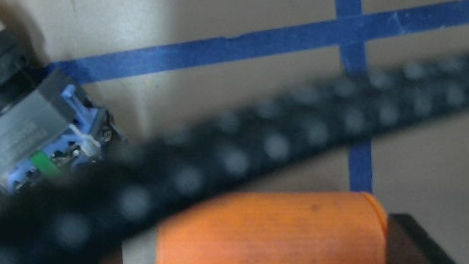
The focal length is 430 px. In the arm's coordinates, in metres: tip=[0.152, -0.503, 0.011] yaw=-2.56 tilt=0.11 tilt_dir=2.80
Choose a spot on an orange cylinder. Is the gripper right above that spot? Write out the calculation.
Orange cylinder: pixel (238, 242)
Going straight down, the gripper lands at: (249, 225)
Error right in the image ≈ -0.006 m
Error up in the image ≈ 0.006 m (measured in the arm's xy plane; from this camera angle, the point appears below the landing spot)
Image right, in the arm's axes = (cos(yaw), sin(yaw)) = (cos(-2.56), sin(-2.56)) = (-0.836, -0.549)
Image up, in the arm's axes = (-sin(yaw), cos(yaw)) = (0.549, -0.836)
Move = error right * image right + error up * image up = -0.006 * (-0.836, -0.549) + 0.006 * (0.549, -0.836) = (0.008, -0.002) m
New position = tip + move = (0.152, -0.503) + (0.008, -0.002) = (0.160, -0.505) m
Length of the move = sqrt(0.008^2 + (-0.002)^2) = 0.008 m
Lined up (within 0.02 m)? 0.008 < 0.02, so yes
